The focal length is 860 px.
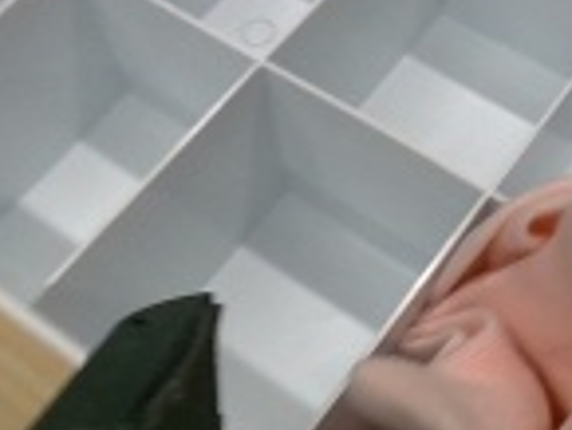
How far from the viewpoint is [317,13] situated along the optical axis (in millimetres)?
221

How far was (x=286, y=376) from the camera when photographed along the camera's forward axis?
221 millimetres

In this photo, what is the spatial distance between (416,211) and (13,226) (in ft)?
0.385

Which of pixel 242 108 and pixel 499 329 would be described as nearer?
pixel 499 329

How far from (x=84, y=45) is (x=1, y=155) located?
0.038 m

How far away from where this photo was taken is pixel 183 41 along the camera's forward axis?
22.6cm

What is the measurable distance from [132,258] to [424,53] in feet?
0.383

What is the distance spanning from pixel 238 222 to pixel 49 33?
2.73 inches

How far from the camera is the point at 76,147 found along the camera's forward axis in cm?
26.6

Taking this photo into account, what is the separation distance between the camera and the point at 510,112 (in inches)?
10.03

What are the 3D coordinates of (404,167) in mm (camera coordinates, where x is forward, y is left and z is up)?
(201, -28, 11)

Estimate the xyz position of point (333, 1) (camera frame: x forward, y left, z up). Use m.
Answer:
(0.223, -0.013, 0.053)

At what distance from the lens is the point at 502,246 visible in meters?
0.177

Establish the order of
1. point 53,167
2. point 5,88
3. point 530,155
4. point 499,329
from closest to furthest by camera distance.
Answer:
point 499,329 → point 530,155 → point 5,88 → point 53,167

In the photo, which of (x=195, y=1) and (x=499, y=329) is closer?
(x=499, y=329)

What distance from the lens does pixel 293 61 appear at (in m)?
0.222

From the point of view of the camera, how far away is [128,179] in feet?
0.848

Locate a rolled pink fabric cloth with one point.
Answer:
(558, 380)
